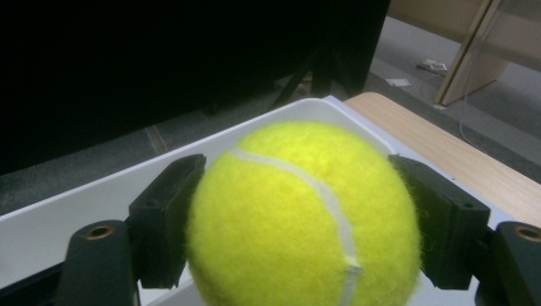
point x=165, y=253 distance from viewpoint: 65 mm.
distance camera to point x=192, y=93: 1233 mm.
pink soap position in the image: Pink soap not visible.
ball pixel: x=300, y=216
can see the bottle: No.
